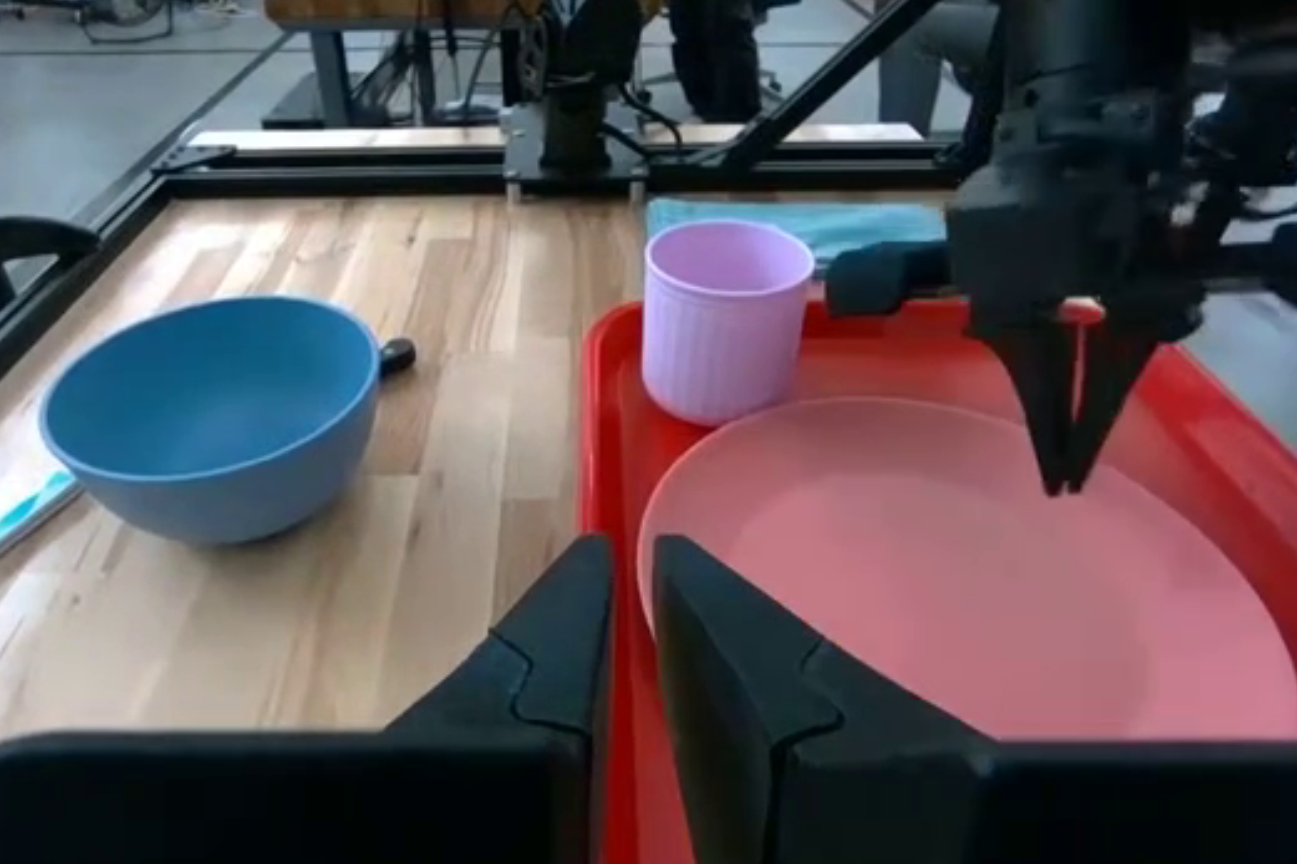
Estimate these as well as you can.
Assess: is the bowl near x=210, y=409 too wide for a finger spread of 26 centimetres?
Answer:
no
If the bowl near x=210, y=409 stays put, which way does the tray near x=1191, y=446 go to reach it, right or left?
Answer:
left
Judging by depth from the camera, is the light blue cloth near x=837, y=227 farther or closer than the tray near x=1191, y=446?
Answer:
farther
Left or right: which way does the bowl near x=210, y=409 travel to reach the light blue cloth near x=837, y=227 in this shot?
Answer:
right
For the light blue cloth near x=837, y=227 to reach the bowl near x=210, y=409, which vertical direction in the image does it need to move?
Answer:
down
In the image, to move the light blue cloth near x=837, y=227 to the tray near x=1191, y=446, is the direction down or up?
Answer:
down
